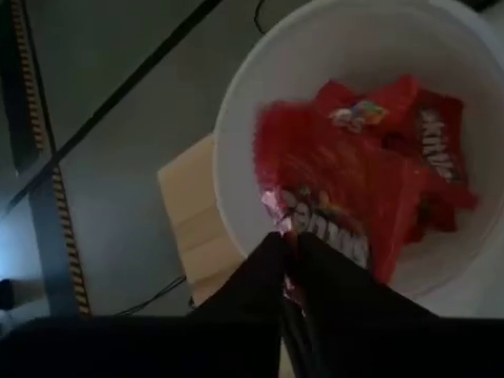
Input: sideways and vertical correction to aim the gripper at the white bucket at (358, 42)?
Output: Right 3.7 cm, up 6.8 cm.
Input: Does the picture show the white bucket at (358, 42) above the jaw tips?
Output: Yes.
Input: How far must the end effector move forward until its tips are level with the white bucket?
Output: About 8.8 cm.
